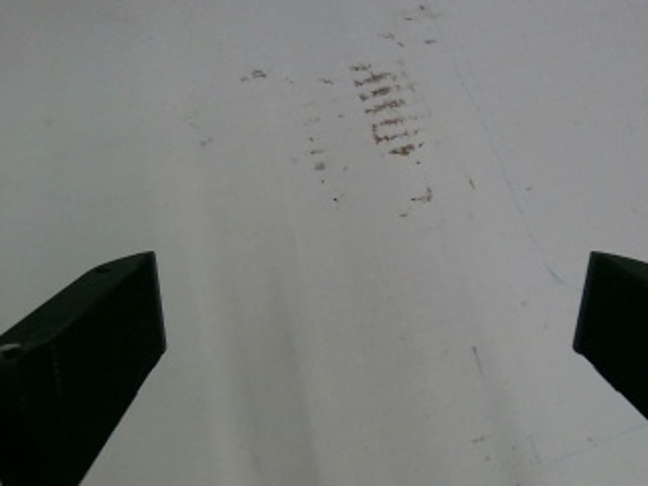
(1) Find the depth of the point at 219,379. Spell it out.
Solution: Twenty-two centimetres
(2) camera distance: the point at 408,221 less than the point at 144,349?
Solution: No
(3) Depth of the point at 175,357 from the viewer? Spell it out.
Solution: Twenty-two centimetres
(4) Give me the depth of the point at 572,219. Spell it out.
Solution: Twenty-eight centimetres
(5) What's the distance to the point at 646,96 from the camera position? Spell it out.
Solution: Thirty-two centimetres
(6) Tell me the distance between the camera and the point at 634,179. Spell it out.
Solution: Twenty-nine centimetres
